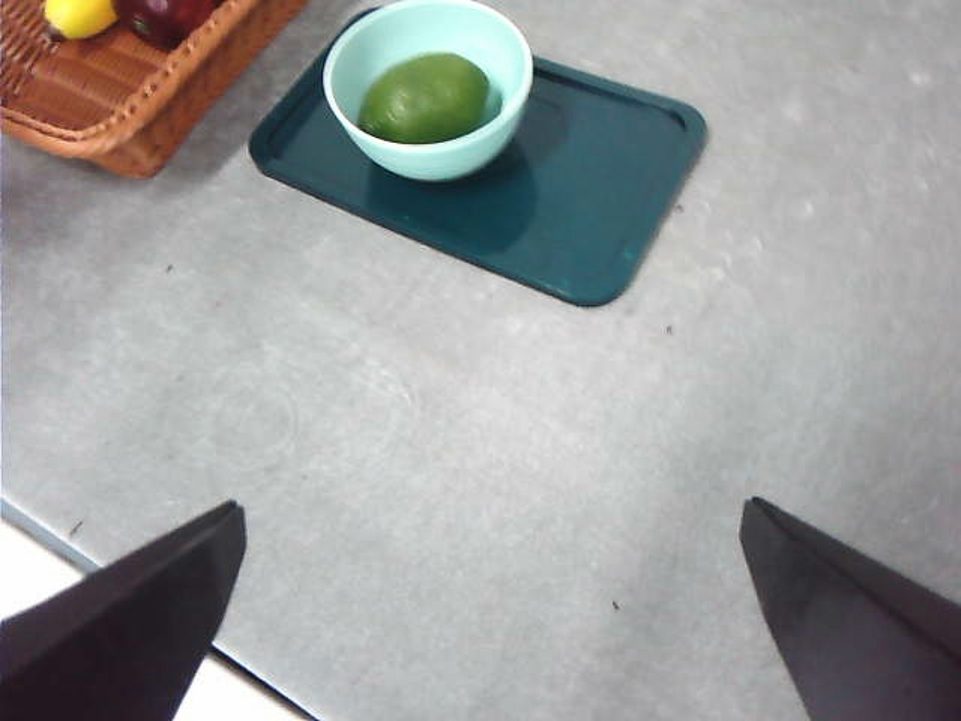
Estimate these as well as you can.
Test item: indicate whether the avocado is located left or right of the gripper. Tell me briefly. Left, I think.
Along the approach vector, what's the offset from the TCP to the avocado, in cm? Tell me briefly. Looks like 30.7cm.
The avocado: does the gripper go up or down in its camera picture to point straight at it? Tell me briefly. Up, in the image.
